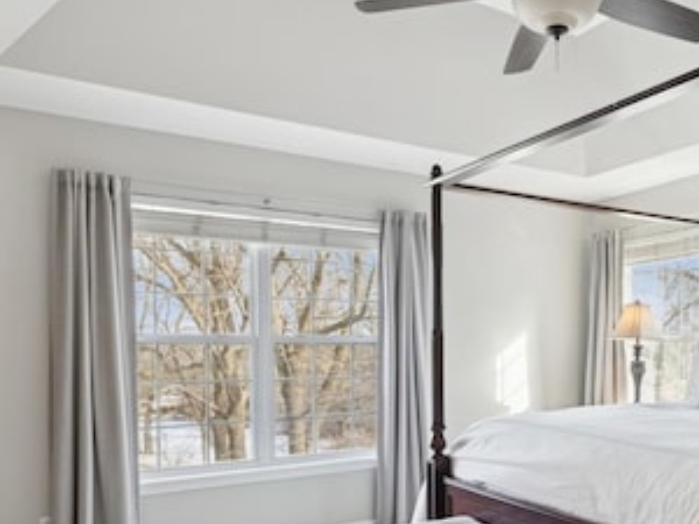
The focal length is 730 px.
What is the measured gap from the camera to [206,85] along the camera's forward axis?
3981mm

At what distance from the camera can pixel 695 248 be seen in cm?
496

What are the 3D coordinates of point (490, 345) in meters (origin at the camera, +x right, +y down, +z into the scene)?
(1.06, 0.63, 5.36)

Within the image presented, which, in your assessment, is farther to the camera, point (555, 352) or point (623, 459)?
point (555, 352)

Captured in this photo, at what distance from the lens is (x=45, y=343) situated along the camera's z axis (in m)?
4.24

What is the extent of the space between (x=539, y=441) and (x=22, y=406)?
107 inches

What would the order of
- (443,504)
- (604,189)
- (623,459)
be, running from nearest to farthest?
1. (623,459)
2. (443,504)
3. (604,189)

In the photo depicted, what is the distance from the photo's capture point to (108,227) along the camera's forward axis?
13.9ft

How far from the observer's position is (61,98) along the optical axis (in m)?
4.08

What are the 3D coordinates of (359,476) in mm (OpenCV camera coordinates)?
(79, 1441, 4866)

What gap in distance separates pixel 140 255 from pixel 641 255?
138 inches

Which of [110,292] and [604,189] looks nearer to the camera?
[110,292]

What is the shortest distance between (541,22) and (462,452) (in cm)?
208

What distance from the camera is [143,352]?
4.58 metres

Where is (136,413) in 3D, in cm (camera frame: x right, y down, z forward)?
(-114, 86, 431)

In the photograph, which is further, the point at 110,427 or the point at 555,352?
the point at 555,352

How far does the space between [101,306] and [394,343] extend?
174 centimetres

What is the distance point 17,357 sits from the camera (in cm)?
418

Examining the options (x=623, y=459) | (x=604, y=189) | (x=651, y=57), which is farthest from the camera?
(x=604, y=189)

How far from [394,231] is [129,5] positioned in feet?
6.62

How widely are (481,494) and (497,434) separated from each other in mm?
290

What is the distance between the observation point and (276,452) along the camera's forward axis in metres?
4.78

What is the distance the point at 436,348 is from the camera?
11.9ft
